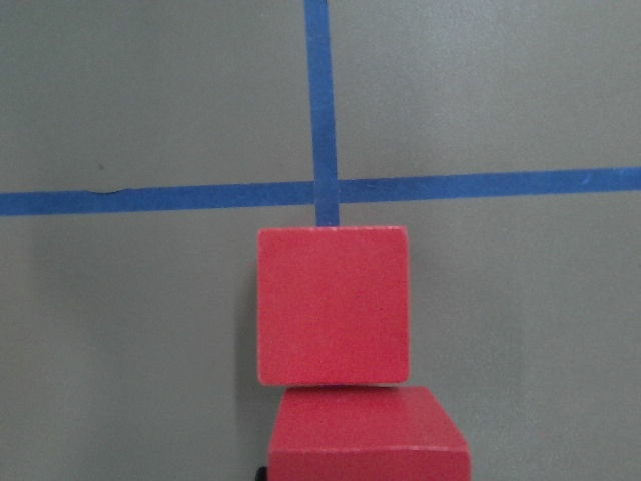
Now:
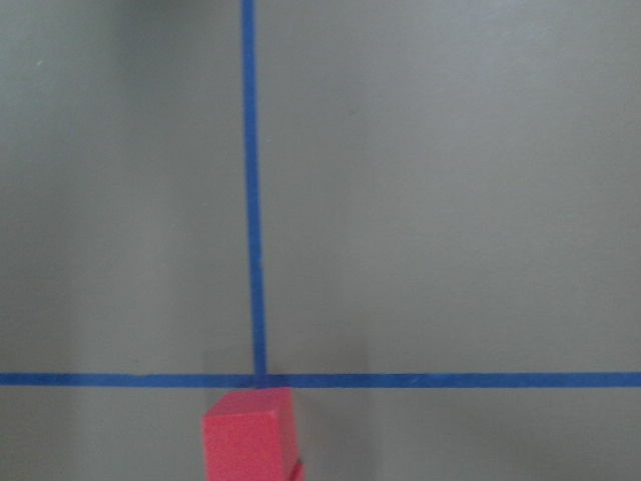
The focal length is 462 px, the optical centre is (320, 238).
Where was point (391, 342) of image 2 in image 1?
[543, 124]
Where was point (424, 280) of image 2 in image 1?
[597, 22]
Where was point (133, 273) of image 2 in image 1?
[94, 16]
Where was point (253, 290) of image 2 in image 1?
[311, 42]
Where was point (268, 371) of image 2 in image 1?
[339, 177]
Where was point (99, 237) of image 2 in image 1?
out of view
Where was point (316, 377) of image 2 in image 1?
[418, 186]
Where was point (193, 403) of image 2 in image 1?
[202, 239]
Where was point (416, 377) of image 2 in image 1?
[582, 180]
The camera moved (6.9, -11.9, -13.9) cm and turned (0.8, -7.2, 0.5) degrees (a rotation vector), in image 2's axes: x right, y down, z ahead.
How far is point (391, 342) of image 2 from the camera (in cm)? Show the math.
Same point in image 1: (543, 124)
Lens distortion: small
With the camera's turn undone = (543, 124) rotated by (-0.8, 7.2, -0.5) degrees = (618, 120)
Shift in x = 618 − 391 = 227 px
Pixels from centre = 618 − 320 = 298 px
Depth = (focal length × move right − pixels from centre × move ahead) ÷ shift = (462 × 6.9 − 298 × (-13.9)) ÷ 227 = (3187.8 − (-4142.2)) ÷ 227 = 7330 ÷ 227 = 32.3 cm
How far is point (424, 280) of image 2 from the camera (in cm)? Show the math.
Same point in image 1: (597, 22)
Lens distortion: small
With the camera's turn undone = (597, 22) rotated by (-0.8, 7.2, -0.5) degrees = (678, 8)
Shift in y = 8 − 280 = -272 px
Pixels from centre = 8 − 238 = -230 px
Depth = (focal length × move down − pixels from centre × move ahead) ÷ shift = (462 × (-11.9) − (-230) × (-13.9)) ÷ (-272) = (-5497.8 − 3197) ÷ (-272) = -8694.8 ÷ (-272) = 32.0 cm
